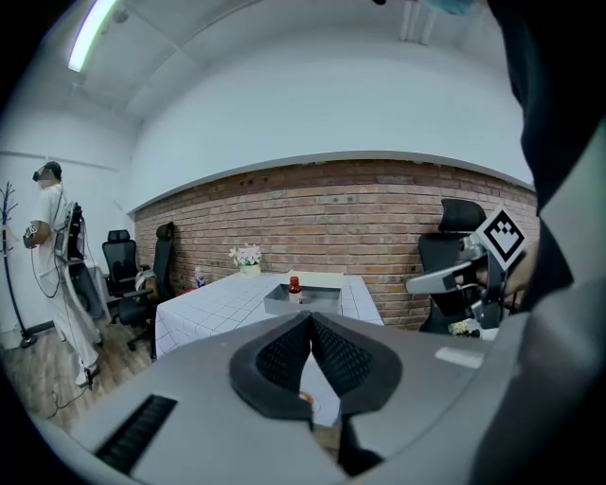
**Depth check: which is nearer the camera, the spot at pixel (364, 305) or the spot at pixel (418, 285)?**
The spot at pixel (418, 285)

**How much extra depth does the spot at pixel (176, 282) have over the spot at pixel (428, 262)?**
Approx. 62 centimeters

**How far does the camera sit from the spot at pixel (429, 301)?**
Approx. 72 centimeters

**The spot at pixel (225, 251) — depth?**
Approx. 101 centimeters

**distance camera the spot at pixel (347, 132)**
Approx. 63 centimeters

